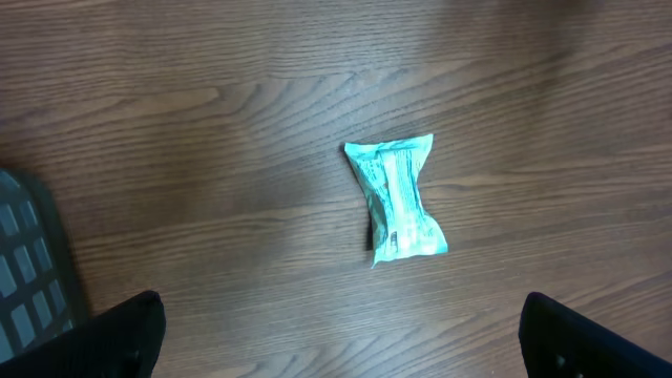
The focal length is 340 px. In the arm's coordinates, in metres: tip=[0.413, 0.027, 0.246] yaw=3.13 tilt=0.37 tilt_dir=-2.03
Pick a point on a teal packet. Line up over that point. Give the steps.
Teal packet: pixel (389, 162)
Going straight down, the gripper lands at: (294, 192)
Offset right in the picture ≈ 0.092 m
Offset up in the picture ≈ 0.032 m
Picture right, in the arm's axes = (cos(yaw), sin(yaw)) = (cos(3.13), sin(3.13)) = (-1.000, 0.012)
Picture up, in the arm's axes = (-sin(yaw), cos(yaw)) = (-0.012, -1.000)
Move = offset right * picture right + offset up * picture up = 0.092 * (-1.000, 0.012) + 0.032 * (-0.012, -1.000) = (-0.092, -0.031) m
Target = tip + move = (0.413, 0.027) + (-0.092, -0.031) = (0.321, -0.004) m
Distance to move = sqrt((-0.092)^2 + (-0.031)^2) = 0.097 m
Lined up before moving (within 0.02 m)? 0.097 >= 0.02, so no
